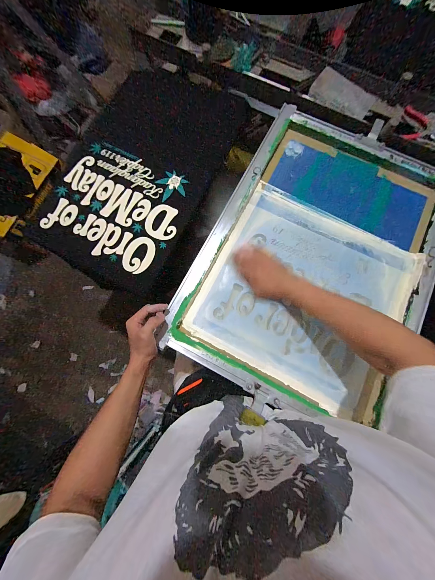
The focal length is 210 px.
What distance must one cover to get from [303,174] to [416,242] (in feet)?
1.146

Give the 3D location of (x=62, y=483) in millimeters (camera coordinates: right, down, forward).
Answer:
(-226, 282, 305)

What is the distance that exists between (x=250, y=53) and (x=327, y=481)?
1050 mm

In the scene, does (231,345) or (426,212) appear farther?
(426,212)

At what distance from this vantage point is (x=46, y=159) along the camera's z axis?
1.249 m

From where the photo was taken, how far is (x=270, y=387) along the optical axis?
44.8 centimetres

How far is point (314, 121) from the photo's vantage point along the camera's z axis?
0.609m

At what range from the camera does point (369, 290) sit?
0.515 m

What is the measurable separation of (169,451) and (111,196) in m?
0.646

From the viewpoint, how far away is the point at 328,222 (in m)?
0.562

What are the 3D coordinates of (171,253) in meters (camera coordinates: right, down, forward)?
(-0.130, -0.102, 0.585)

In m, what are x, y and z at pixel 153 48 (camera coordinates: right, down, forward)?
(-0.197, -0.746, 0.646)

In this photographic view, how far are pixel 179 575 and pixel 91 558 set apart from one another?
92 mm

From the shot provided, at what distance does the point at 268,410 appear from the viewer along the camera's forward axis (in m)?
0.432

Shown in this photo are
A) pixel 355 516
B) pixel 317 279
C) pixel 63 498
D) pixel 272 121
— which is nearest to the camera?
pixel 355 516

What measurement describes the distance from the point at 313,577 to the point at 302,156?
0.771m

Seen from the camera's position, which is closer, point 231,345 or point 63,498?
point 63,498

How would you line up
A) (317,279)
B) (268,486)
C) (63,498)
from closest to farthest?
(268,486), (63,498), (317,279)

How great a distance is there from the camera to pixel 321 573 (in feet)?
0.475

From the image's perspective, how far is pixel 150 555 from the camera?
0.175 metres

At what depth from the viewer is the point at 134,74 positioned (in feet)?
2.066

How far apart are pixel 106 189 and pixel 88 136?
184mm
